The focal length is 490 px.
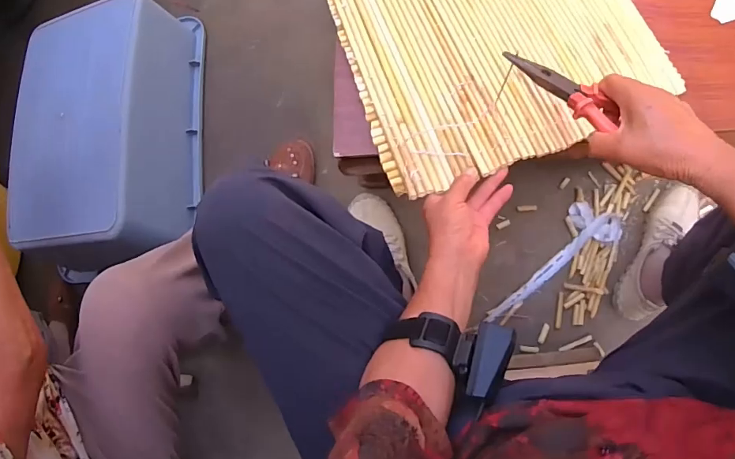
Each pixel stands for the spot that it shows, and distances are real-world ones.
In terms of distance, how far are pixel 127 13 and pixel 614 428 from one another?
0.864 m

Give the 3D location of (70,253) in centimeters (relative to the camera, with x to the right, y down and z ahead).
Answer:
(-62.3, 7.8, 87.5)

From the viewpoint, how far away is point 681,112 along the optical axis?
0.306 m

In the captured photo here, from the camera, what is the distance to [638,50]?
53.3cm

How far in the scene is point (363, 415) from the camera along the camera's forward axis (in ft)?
1.128

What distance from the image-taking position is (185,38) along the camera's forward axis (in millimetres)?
868

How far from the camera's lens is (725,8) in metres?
0.535

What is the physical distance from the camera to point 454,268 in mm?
450

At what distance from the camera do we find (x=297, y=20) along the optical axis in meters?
0.858

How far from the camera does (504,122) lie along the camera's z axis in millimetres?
532

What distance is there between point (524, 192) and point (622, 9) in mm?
326

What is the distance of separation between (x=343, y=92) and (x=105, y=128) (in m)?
0.407

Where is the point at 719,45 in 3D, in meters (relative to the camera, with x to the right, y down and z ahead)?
(0.513, -0.260, 0.539)

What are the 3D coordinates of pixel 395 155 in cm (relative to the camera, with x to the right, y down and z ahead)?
(3.2, -8.2, 53.9)

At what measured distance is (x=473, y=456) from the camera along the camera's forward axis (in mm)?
354
